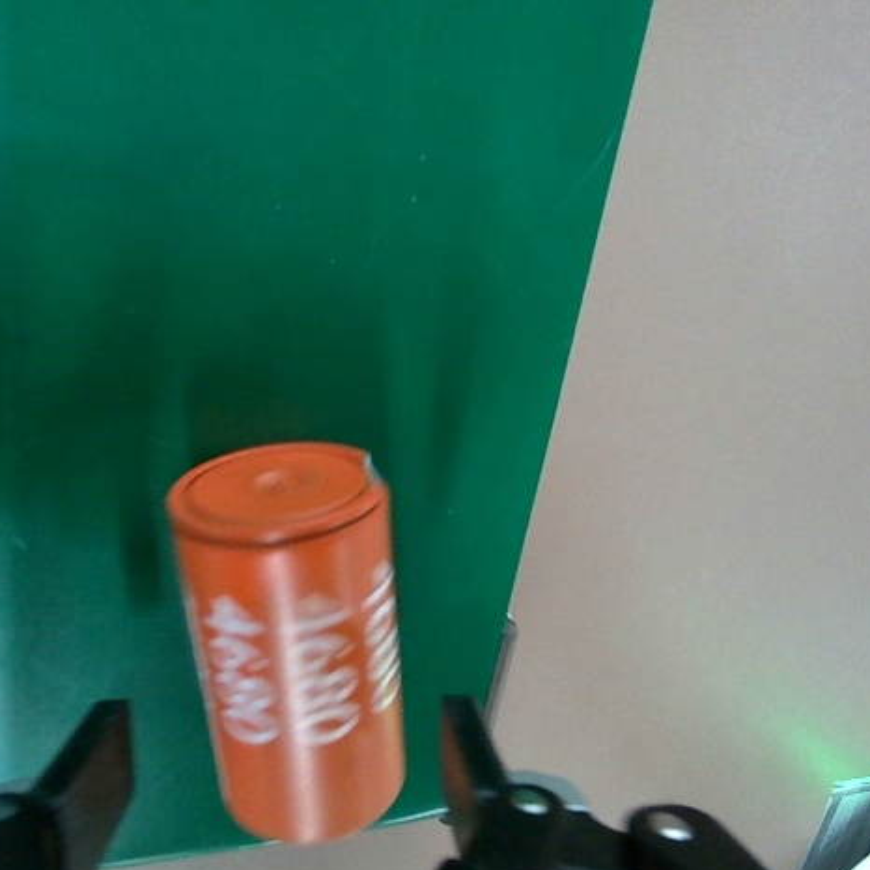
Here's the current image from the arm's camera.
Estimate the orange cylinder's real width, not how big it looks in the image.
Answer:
4.3 centimetres
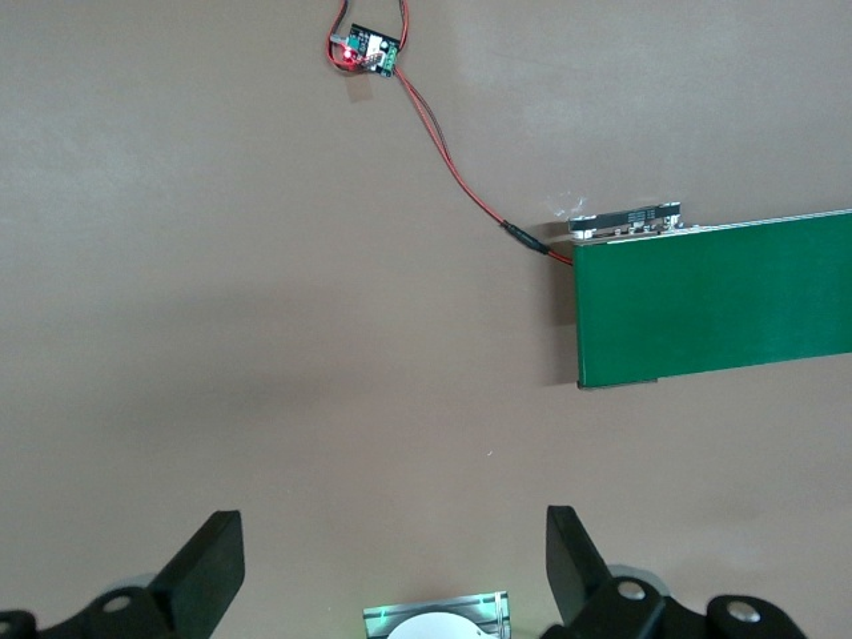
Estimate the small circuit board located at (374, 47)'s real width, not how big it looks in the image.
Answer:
3.2 centimetres
